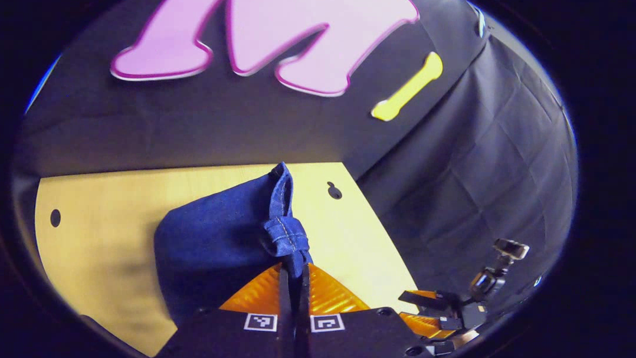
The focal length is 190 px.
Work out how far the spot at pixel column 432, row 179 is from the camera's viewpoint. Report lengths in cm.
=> It's about 72.5 cm away.
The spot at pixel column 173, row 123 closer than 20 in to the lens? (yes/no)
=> yes
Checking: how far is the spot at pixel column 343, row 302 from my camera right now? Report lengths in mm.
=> The depth is 78 mm.
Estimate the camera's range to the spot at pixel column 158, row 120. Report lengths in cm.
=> The spot at pixel column 158, row 120 sits about 18.3 cm away.
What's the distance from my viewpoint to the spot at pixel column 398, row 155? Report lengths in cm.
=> 73.9 cm.
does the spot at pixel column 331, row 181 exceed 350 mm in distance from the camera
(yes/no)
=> yes
